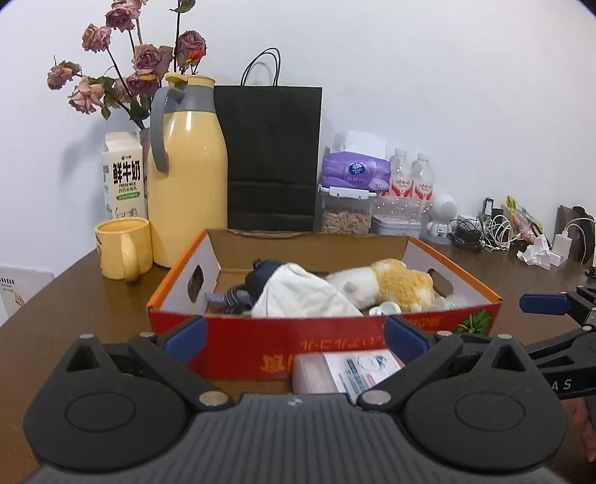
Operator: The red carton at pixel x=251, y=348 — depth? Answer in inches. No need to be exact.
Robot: 8 in.
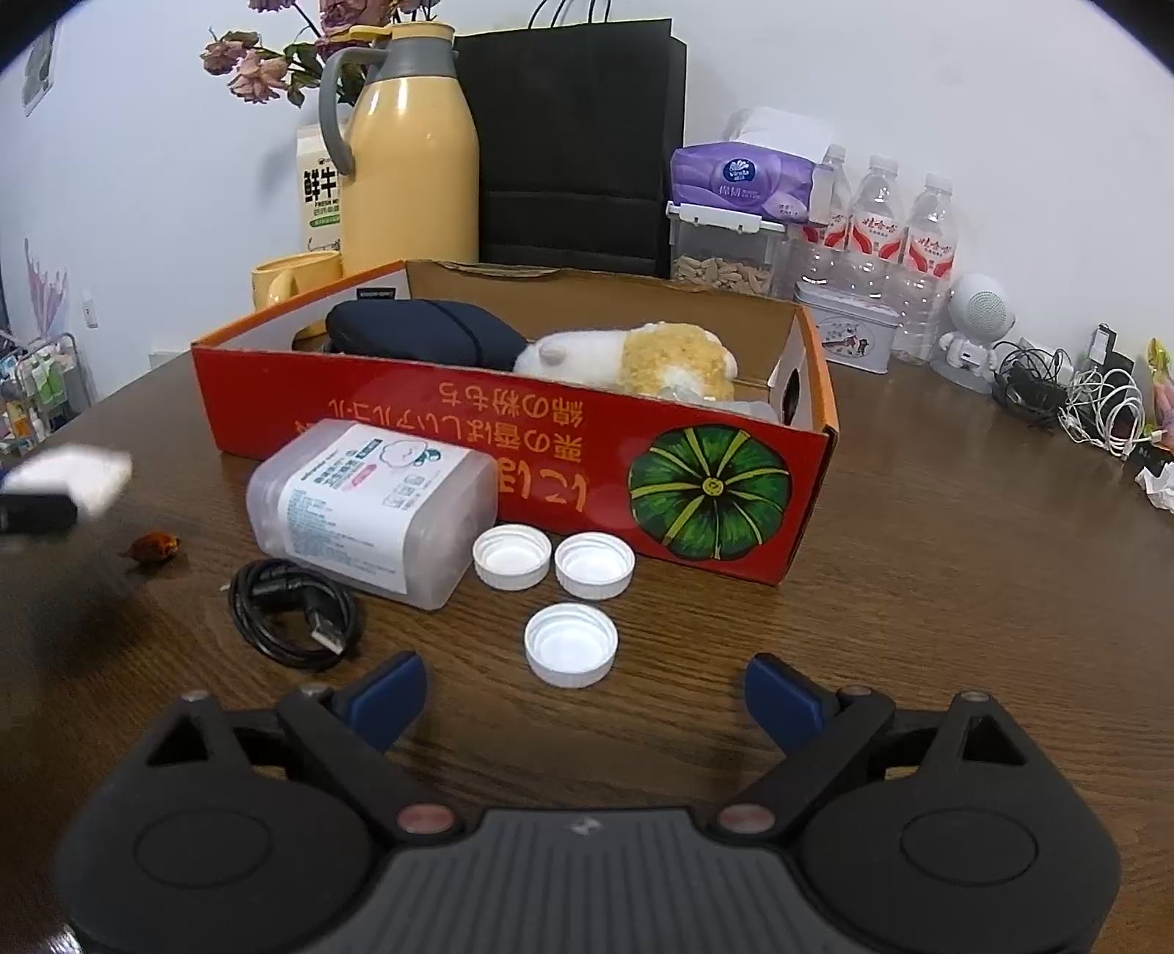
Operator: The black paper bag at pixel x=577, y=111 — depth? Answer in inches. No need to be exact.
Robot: 17 in.
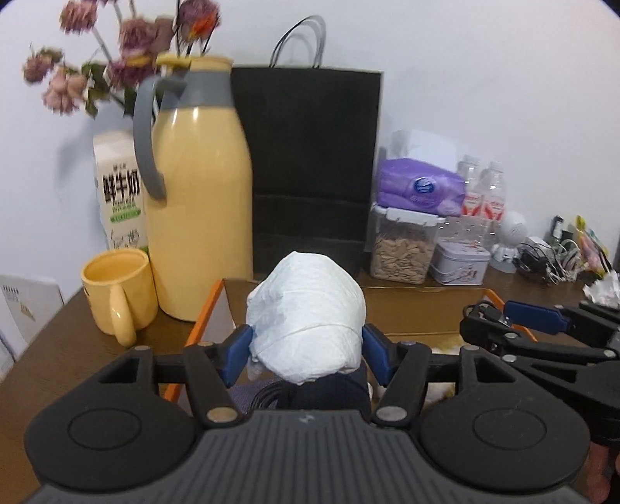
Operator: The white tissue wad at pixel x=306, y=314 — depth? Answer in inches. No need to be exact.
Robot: 5 in.
